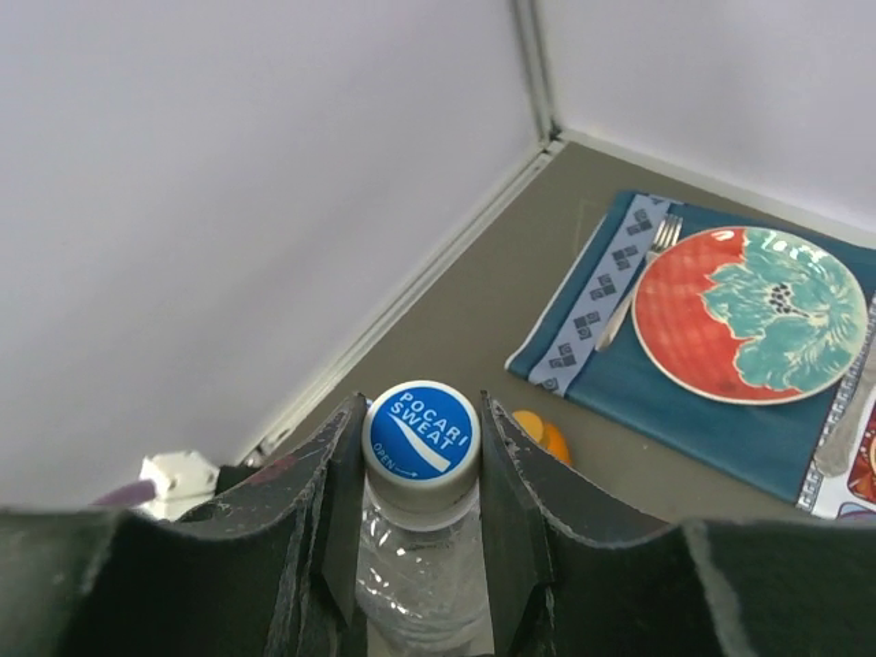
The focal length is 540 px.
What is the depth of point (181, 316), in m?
0.594
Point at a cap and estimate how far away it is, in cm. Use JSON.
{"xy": [403, 418], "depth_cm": 12.0}
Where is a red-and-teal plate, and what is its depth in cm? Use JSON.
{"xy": [749, 315], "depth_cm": 57.0}
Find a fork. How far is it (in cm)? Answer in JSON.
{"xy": [667, 233], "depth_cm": 65.9}
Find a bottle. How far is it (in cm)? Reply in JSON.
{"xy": [415, 516], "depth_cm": 11.4}
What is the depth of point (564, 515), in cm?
7.3
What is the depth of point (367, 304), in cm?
78.9
